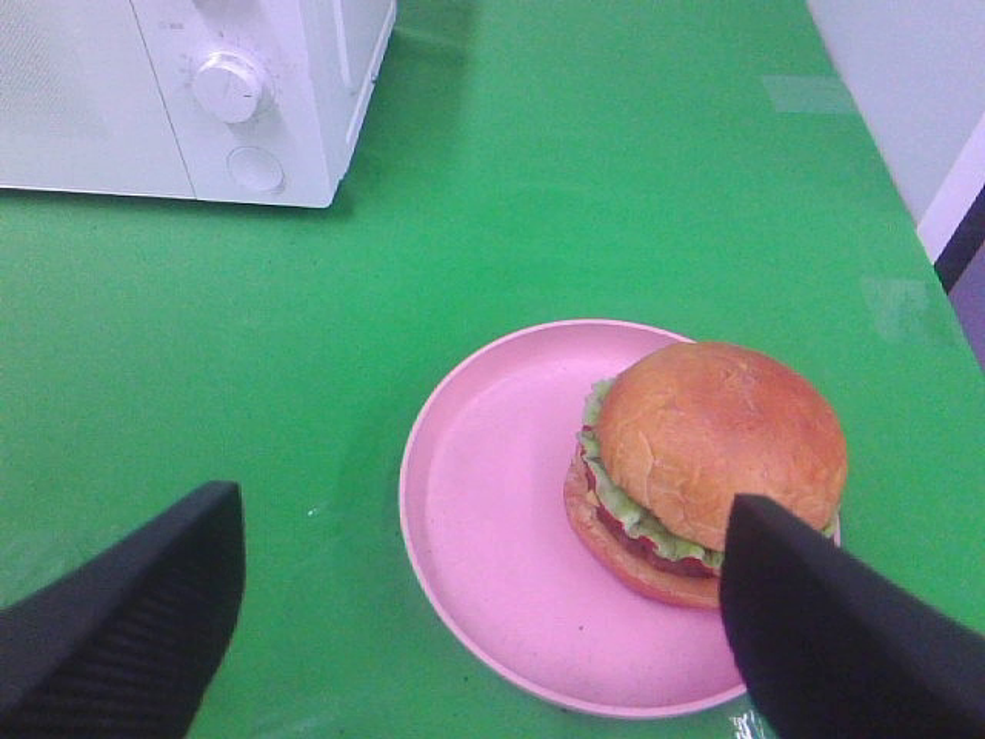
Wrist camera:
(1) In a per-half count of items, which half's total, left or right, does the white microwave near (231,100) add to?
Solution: left
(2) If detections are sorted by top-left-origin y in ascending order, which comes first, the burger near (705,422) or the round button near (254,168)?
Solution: the round button
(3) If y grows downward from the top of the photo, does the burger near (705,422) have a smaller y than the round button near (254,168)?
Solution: no
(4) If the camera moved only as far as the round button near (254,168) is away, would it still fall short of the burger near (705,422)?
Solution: no
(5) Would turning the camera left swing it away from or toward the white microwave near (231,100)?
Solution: toward
